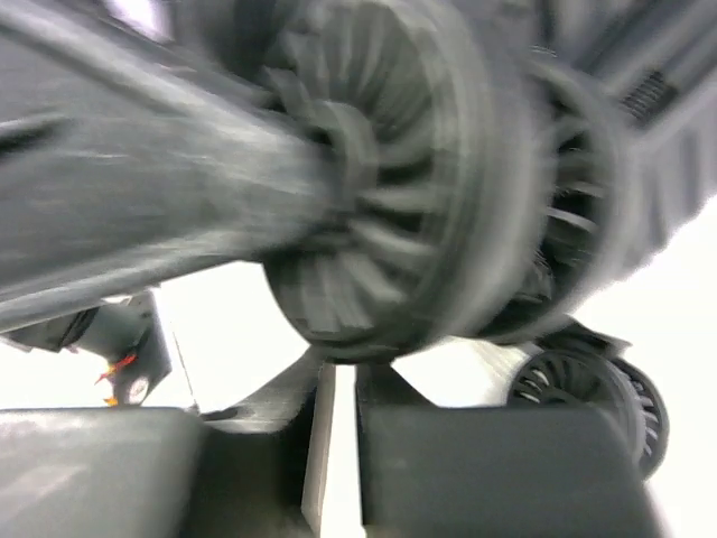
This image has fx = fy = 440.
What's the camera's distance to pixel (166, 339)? 0.456 meters
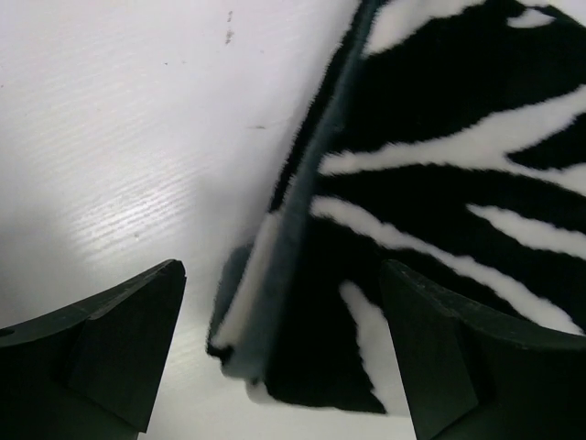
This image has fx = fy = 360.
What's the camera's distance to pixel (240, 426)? 0.239 meters
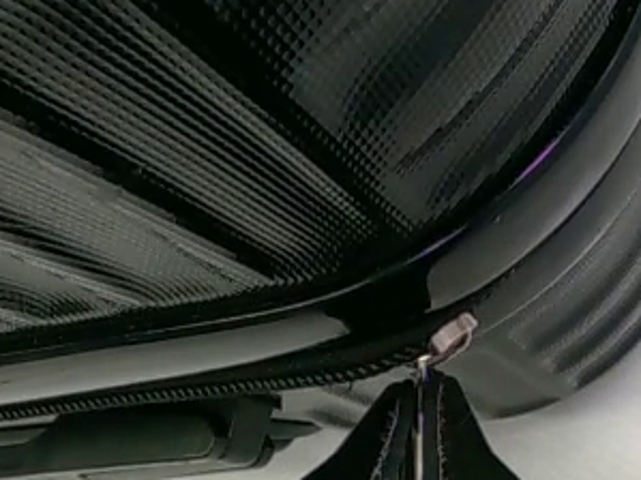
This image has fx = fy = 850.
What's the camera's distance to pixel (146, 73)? 0.091 meters
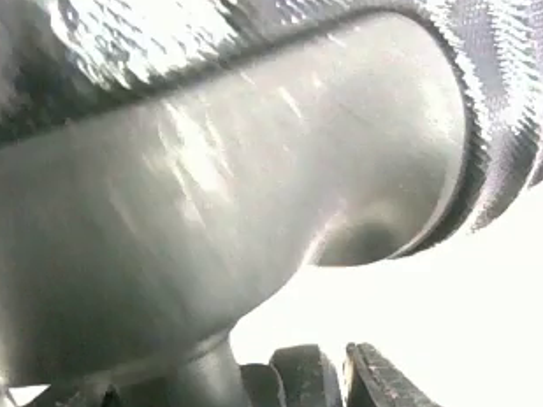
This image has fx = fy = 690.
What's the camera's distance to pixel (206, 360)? 0.091 meters
